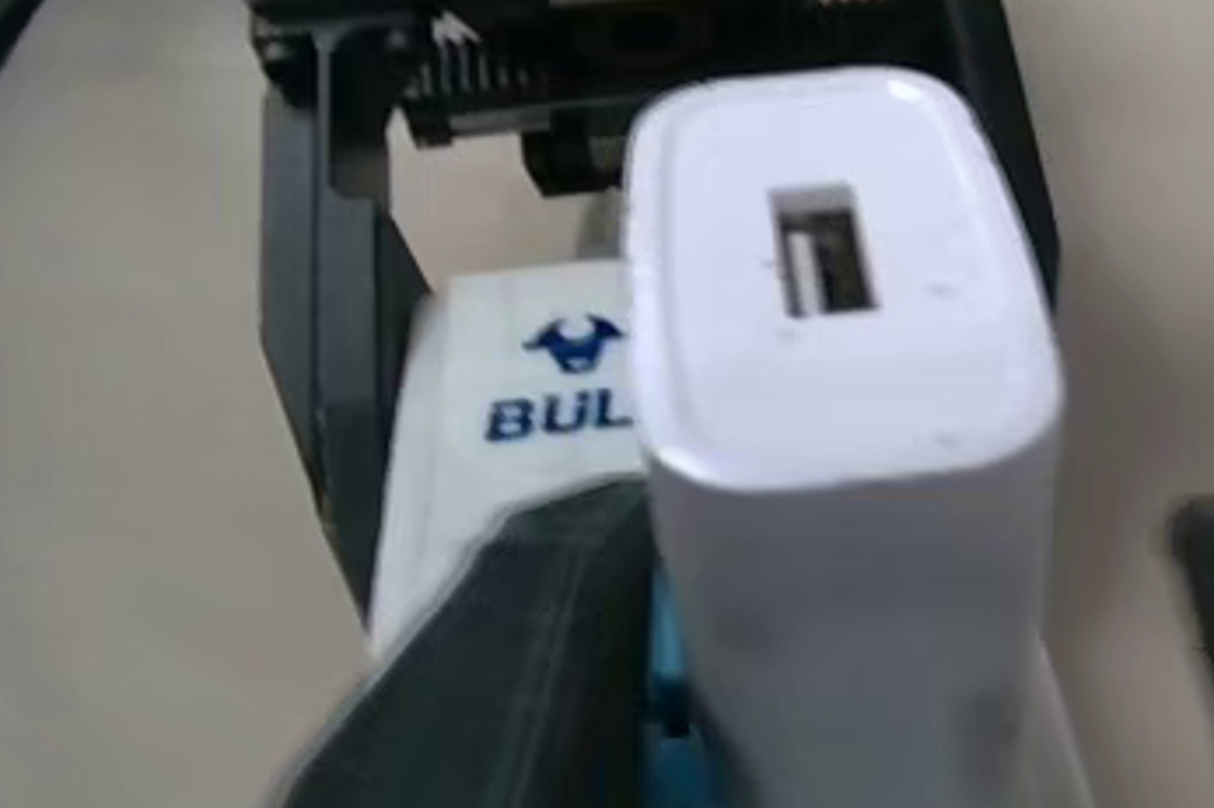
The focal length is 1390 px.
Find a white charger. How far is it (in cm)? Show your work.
Location: (841, 466)
Endpoints: (654, 519), (1055, 452)
Size in pixels = √((1055 - 654)² + (519 - 452)²) = 407 px
True size ≈ 2.3 cm
Depth = focal length × true size / size in pixels = 1390 × 2.3 / 407 = 7.9 cm
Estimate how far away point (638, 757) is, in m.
0.092
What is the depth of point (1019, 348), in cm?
8.1
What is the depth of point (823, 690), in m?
0.085
